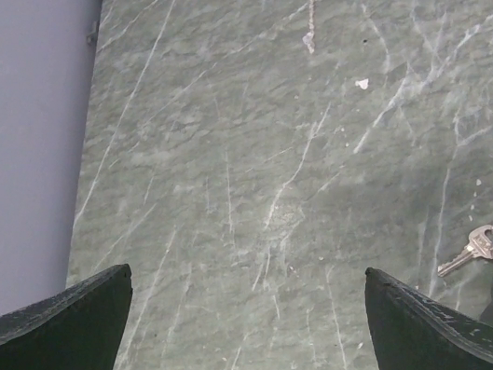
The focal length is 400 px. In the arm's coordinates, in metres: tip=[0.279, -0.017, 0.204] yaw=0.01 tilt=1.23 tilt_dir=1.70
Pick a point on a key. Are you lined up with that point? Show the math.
Key: at (483, 247)
Going straight down, the gripper lands at: (331, 322)
Error right in the picture ~ 0.117 m
Error up in the picture ~ 0.051 m
Picture right, in the arm's axes = (cos(yaw), sin(yaw)) = (cos(0.01), sin(0.01)) = (1.000, 0.010)
Picture up, in the arm's axes = (-sin(yaw), cos(yaw)) = (-0.010, 1.000)
Move = error right * picture right + error up * picture up = 0.117 * (1.000, 0.010) + 0.051 * (-0.010, 1.000) = (0.116, 0.052) m
Target = tip + move = (0.279, -0.017) + (0.116, 0.052) = (0.395, 0.035) m
Distance to move = sqrt(0.116**2 + 0.052**2) = 0.127 m
Lined up (within 0.02 m)? 0.127 >= 0.02, so no
